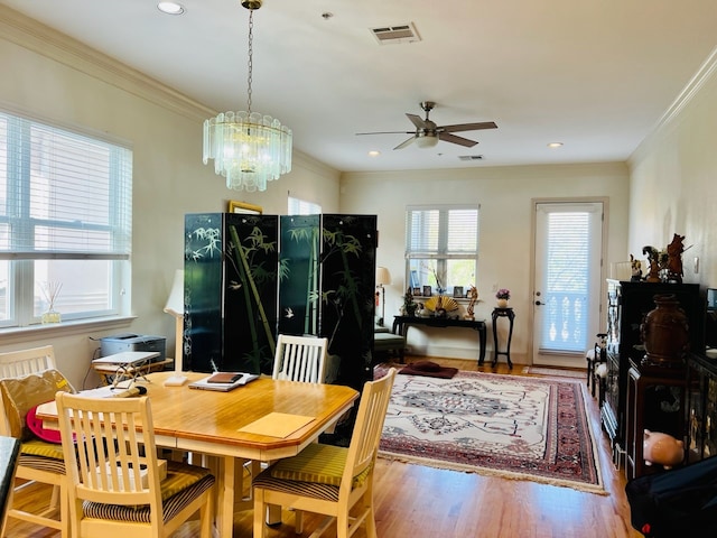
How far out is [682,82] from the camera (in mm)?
3959

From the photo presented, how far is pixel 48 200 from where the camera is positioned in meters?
3.47

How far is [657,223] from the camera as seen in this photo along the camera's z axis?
5152 mm

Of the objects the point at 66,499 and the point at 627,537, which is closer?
the point at 66,499

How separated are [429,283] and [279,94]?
4.26 metres

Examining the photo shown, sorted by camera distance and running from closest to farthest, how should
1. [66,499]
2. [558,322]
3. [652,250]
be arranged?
1. [66,499]
2. [652,250]
3. [558,322]

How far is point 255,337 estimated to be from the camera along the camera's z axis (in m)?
3.99

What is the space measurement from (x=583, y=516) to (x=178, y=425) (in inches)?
90.1

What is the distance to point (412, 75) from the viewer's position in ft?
13.0

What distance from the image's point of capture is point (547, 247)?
731cm

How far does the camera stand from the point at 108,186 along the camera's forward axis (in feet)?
12.9

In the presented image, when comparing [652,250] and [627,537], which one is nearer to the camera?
[627,537]

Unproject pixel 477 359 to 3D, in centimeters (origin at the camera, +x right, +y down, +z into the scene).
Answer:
(176, 133, 757)

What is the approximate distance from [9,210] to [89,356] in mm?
1179

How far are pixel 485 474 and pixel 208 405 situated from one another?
79.0 inches

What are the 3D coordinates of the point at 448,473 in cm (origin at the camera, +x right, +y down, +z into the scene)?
(61, 139, 348)

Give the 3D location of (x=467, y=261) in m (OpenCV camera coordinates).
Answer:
(1.64, -0.11, 7.69)

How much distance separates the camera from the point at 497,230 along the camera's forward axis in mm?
7531

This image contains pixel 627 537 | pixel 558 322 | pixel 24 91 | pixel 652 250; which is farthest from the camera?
pixel 558 322

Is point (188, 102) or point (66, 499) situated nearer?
point (66, 499)

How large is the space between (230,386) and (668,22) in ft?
10.7

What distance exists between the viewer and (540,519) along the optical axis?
113 inches

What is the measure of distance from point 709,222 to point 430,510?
2.71 metres
